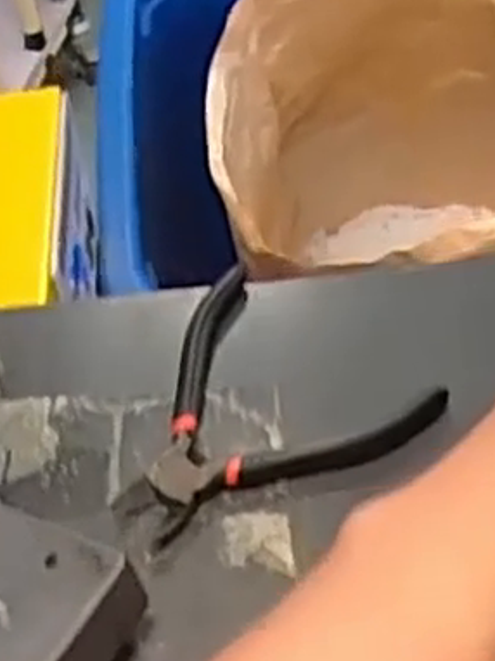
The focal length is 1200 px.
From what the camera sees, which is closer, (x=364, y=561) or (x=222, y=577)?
(x=364, y=561)

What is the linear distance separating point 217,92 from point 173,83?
0.291 meters

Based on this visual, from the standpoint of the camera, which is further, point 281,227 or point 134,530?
point 281,227

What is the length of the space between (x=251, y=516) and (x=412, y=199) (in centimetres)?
83.3

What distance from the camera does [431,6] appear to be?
3.309 ft

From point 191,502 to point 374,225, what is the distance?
0.834 metres

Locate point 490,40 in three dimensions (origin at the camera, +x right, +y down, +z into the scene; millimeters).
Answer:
(219, -261, 1066)

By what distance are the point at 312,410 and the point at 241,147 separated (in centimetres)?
42.6

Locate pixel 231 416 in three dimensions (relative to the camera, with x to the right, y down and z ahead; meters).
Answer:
(-0.006, 0.032, 0.456)

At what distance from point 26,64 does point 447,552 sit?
1704mm

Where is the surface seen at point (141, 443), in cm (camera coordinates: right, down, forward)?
(-3.9, 4.2, 44.7)

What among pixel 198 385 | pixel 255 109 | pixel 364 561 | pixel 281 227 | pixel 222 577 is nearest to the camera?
pixel 364 561

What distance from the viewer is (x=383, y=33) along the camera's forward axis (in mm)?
1015

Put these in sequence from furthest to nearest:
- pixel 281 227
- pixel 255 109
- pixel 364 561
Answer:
pixel 281 227 → pixel 255 109 → pixel 364 561

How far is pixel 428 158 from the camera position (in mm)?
1177

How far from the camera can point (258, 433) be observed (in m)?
0.451

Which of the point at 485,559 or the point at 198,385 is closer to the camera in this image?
the point at 485,559

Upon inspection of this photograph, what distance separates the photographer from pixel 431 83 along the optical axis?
1.093 metres

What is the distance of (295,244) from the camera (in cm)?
118.5

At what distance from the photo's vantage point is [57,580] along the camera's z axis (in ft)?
1.223

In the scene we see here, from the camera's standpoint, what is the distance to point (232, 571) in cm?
41.3

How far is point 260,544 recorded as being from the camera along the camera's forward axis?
0.418 metres
